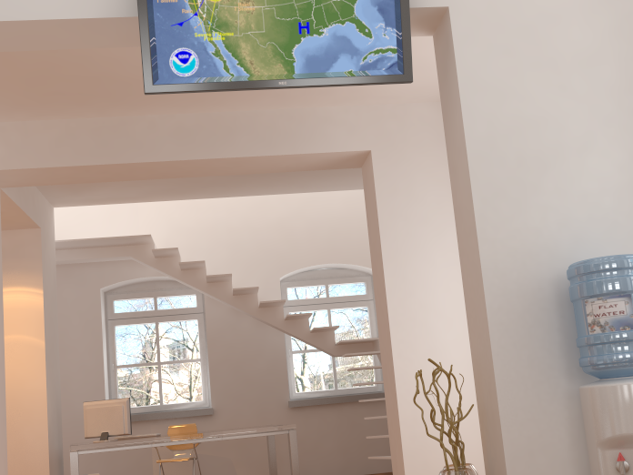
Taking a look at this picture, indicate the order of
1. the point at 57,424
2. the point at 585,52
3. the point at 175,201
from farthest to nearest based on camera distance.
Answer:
the point at 175,201, the point at 57,424, the point at 585,52

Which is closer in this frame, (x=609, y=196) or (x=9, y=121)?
(x=609, y=196)

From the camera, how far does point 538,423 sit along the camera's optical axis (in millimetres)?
4017

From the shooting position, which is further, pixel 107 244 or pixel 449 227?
pixel 107 244

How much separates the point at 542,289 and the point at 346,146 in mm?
2986

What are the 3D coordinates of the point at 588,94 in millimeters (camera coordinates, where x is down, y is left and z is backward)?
(-778, -1484, -4436)

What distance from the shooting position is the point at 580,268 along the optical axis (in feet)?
12.7

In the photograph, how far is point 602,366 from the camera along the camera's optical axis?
12.3 feet

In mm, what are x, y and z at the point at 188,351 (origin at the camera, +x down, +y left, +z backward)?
(1745, 1952, -12254)

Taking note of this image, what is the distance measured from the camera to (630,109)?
444 cm

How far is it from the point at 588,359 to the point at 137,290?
7755mm

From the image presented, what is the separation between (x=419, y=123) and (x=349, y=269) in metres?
4.33

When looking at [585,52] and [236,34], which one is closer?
[236,34]

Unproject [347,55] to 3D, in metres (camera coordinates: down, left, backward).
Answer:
(-0.94, -0.16, -4.23)

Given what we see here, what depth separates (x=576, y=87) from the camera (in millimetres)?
4437

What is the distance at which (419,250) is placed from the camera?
6695mm

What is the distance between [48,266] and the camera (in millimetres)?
8654

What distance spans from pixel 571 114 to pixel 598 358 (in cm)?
139

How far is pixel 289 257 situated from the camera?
10593mm

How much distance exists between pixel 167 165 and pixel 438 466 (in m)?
3.30

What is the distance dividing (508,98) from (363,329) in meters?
8.53

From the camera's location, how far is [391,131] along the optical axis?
6893 millimetres

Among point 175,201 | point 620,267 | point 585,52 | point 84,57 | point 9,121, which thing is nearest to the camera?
point 620,267
